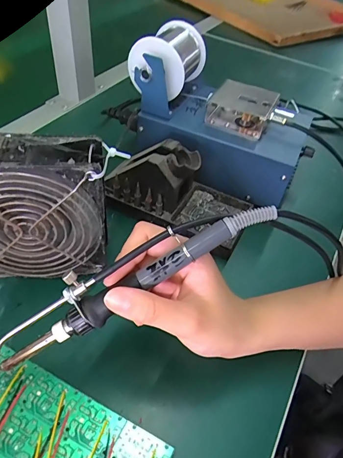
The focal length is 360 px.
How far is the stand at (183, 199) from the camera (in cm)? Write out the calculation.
Edge pixels: (105, 177), (239, 238)
Real size ≈ 15.2 cm
Size in pixels = √((239 − 105)² + (238 − 177)²) = 147 px
Distance from the camera = focal length × real size ÷ size in pixels = 360 × 15.2 ÷ 147 = 37.2 cm
